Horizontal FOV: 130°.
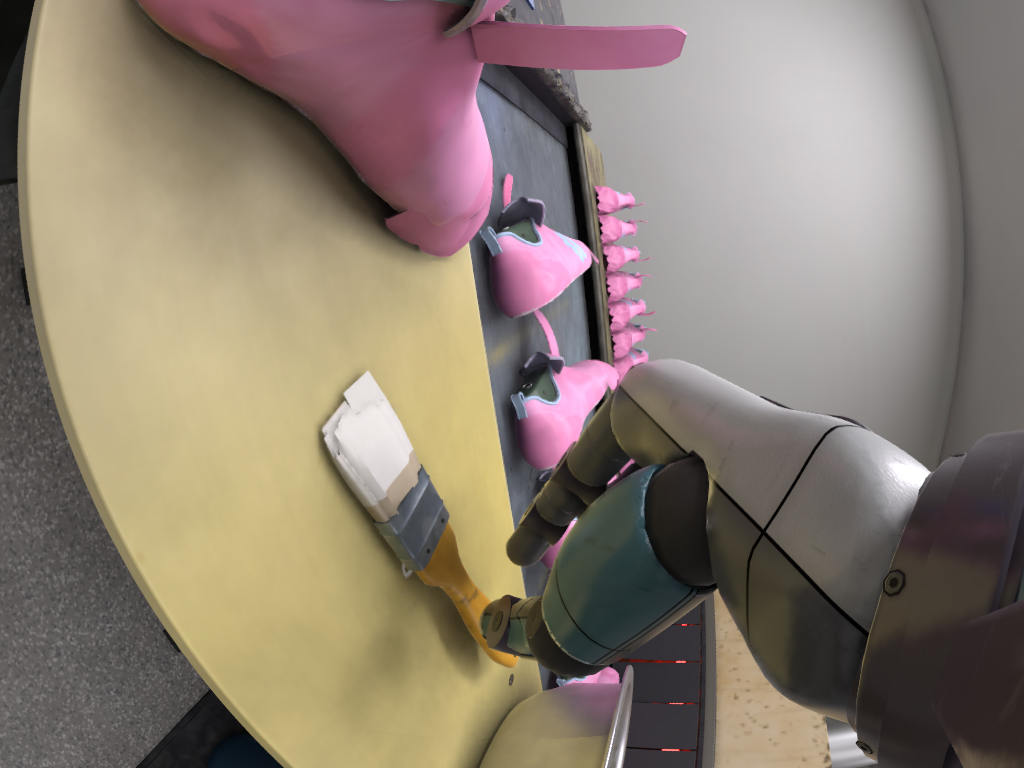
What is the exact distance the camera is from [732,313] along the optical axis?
1.966 metres

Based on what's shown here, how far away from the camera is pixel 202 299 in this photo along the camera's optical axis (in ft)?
0.337

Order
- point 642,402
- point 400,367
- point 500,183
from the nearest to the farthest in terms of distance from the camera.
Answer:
point 642,402, point 400,367, point 500,183

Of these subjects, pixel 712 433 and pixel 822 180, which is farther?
pixel 822 180

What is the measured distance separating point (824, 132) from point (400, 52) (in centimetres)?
231.5

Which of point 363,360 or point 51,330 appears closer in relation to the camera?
point 51,330

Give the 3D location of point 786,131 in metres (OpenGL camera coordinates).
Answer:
(1.264, 1.162, -1.591)

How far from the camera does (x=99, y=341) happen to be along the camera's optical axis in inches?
2.88

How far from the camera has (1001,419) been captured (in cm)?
120.4

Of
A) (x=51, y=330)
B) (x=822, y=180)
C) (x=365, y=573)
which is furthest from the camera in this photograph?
(x=822, y=180)

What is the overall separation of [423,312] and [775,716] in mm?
867

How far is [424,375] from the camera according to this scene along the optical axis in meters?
0.221

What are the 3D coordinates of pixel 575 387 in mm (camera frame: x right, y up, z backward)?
(69, -4, -489)

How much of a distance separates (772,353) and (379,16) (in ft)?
7.485

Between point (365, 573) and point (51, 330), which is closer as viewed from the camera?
point (51, 330)

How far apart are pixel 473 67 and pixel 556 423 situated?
339 millimetres

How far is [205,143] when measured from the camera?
3.81 inches

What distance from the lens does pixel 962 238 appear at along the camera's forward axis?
4.589ft

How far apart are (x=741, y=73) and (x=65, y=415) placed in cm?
237.8

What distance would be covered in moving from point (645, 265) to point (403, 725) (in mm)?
2103

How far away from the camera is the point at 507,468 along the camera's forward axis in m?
0.430

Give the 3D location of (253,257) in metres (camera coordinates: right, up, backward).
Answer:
(-0.079, 0.039, -0.120)

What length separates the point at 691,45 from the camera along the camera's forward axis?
158.2 centimetres
